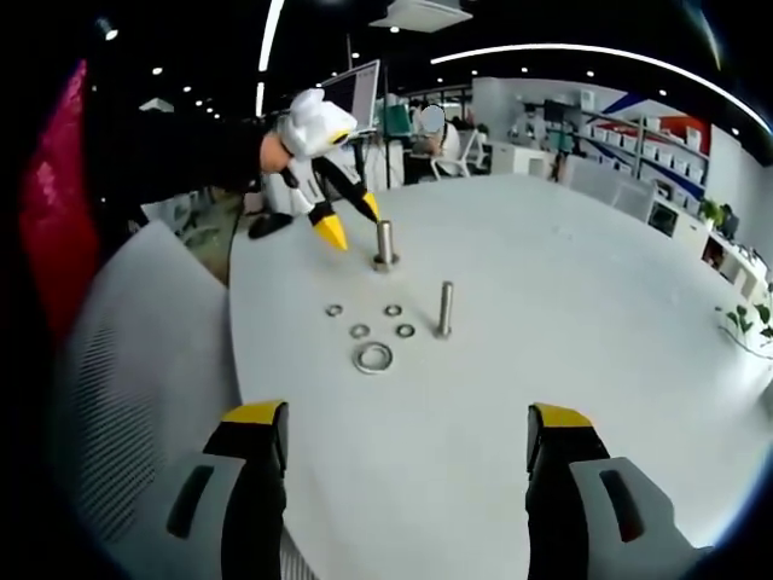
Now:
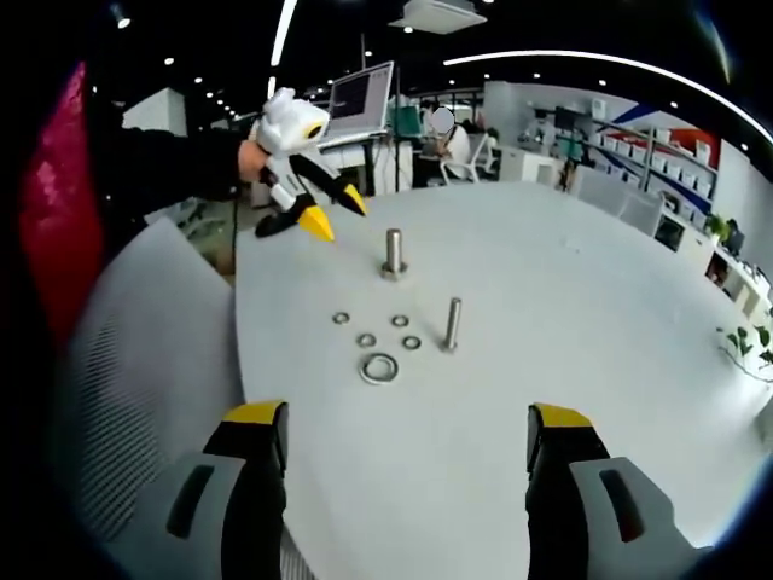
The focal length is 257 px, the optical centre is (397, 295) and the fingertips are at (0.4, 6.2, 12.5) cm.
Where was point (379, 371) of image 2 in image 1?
[374, 360]
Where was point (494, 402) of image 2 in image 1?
[490, 389]
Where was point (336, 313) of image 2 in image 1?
[329, 306]
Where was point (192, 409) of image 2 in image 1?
[189, 408]
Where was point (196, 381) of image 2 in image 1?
[192, 381]
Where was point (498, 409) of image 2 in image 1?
[494, 395]
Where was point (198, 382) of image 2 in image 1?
[194, 382]
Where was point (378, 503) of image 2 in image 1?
[377, 497]
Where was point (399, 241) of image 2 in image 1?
[389, 232]
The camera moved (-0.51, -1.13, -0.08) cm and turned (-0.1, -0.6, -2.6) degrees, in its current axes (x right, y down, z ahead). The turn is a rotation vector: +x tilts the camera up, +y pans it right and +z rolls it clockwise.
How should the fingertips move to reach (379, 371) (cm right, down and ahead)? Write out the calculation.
Same point in image 1: (374, 360)
Lens distortion: small
Corrected for the turn = (374, 360) rotated by (0.1, 0.6, 2.6) degrees = (374, 358)
Shift in y = 358 - 371 = -13 px
Pixels from centre = 358 - 295 = 63 px
Depth = (focal length · move down - pixels from centre · move ahead) / shift = (257 · (-1.13) - 63 · (-0.08)) / (-13) = (-290.41 - (-5.04)) / (-13) = -285.37 / (-13) = 22.0 cm
Right of the camera ≈ -1.6 cm
Down from the camera ≈ 6.8 cm
From the fingertips = (right, down, depth) - fingertips = (-1.6, 6.8, 22.0) - (0.4, 6.2, 12.5) = (-2.0, 0.6, 9.5) cm
Between the fingers? no
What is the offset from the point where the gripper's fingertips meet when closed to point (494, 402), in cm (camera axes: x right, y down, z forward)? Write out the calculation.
Same point in image 1: (490, 389)
Lens distortion: too large to triangulate
Depth ≈ 19.5 cm
Right of the camera ≈ 8.3 cm
Down from the camera ≈ 9.2 cm
From the fingertips = (right, down, depth) - fingertips = (8.3, 9.2, 19.5) - (0.4, 6.2, 12.5) = (7.9, 3.0, 7.0) cm
Between the fingers? no
